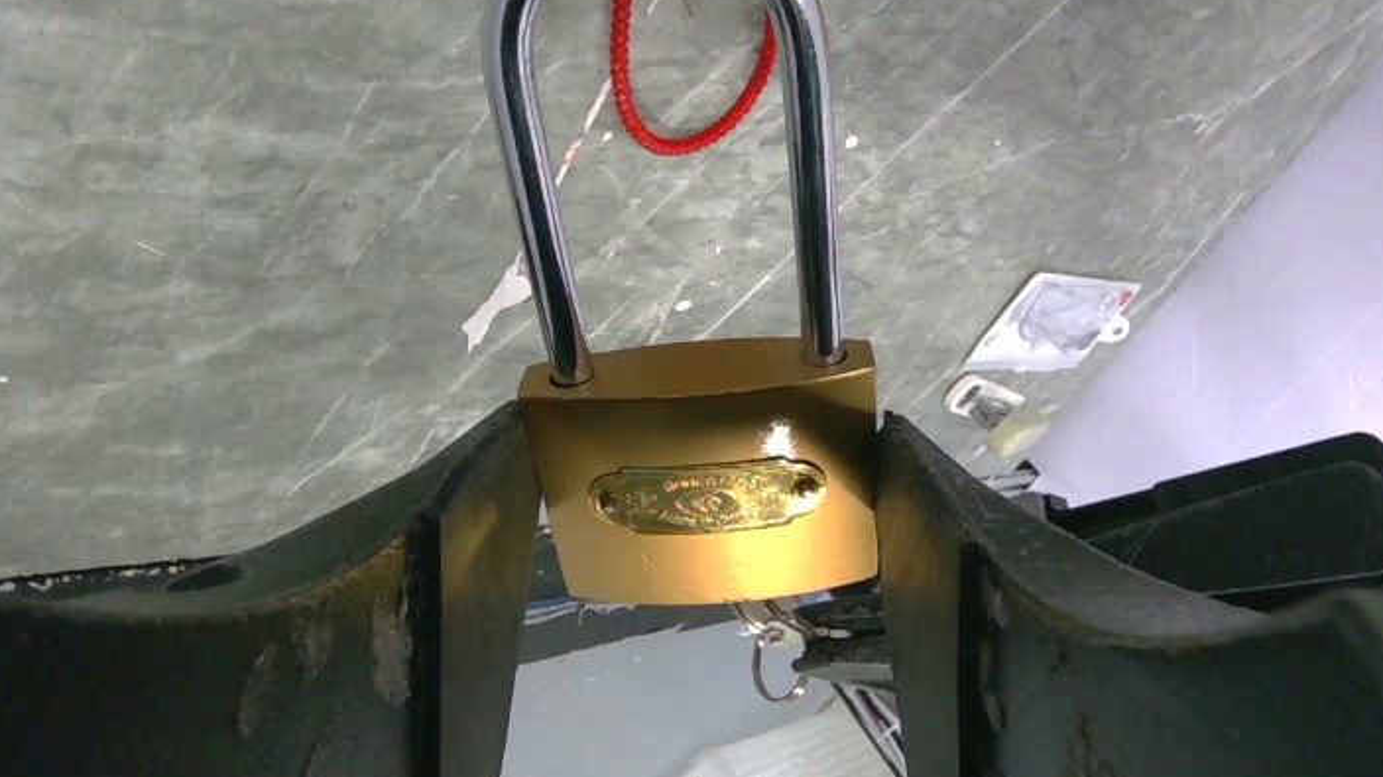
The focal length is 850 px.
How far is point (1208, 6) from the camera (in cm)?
43.2
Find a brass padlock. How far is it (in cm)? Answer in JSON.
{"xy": [701, 437], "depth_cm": 13.2}
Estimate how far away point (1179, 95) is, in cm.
47.6
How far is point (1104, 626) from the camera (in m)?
0.058
